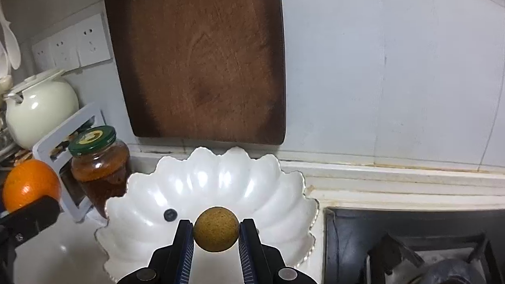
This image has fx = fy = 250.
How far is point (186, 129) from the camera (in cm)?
39.9
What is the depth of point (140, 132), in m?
0.436
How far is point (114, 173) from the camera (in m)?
0.356
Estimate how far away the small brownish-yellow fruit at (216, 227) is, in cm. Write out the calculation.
True size: about 2.2 cm
Opposite edges: (216, 206), (216, 252)
Size in pixels = 252 - 206 = 46 px
Distance = focal length * true size / size in pixels = 250 * 2.2 / 46 = 12.0 cm
